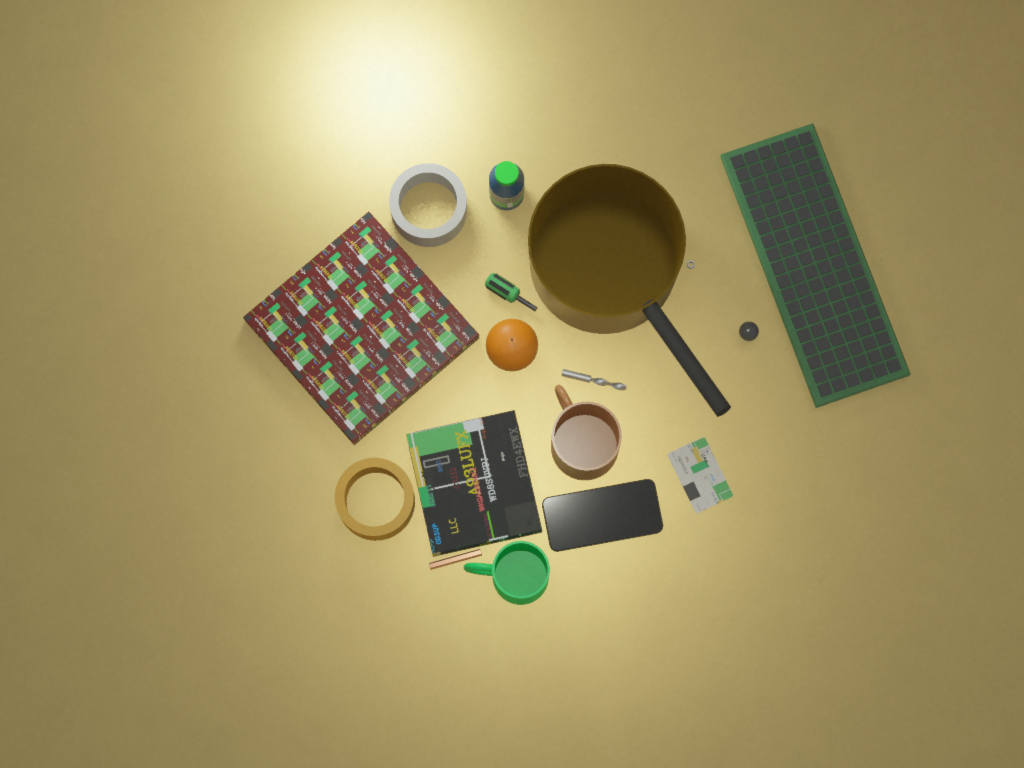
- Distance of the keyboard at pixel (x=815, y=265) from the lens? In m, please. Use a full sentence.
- The z-distance from the camera to the keyboard at pixel (x=815, y=265) is 3.17 m.
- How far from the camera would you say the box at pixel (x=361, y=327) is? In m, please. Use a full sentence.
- In this image, the depth of the box at pixel (x=361, y=327) is roughly 3.14 m.
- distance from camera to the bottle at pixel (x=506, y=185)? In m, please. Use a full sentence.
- From the lens, the bottle at pixel (x=506, y=185) is about 3.10 m away.
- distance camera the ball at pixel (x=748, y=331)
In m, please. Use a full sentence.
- The ball at pixel (x=748, y=331) is at a depth of 3.14 m.
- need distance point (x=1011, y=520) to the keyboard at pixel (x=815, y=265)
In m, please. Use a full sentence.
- A straight line from point (x=1011, y=520) to the keyboard at pixel (x=815, y=265) would be 0.41 m long.
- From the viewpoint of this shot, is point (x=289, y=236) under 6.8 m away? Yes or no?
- Yes.
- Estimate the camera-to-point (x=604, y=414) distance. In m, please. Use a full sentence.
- The camera sees point (x=604, y=414) at a depth of 3.09 m.
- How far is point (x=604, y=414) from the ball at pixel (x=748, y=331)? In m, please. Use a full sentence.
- The estimated distance from the ball at pixel (x=748, y=331) to point (x=604, y=414) is 0.22 m.
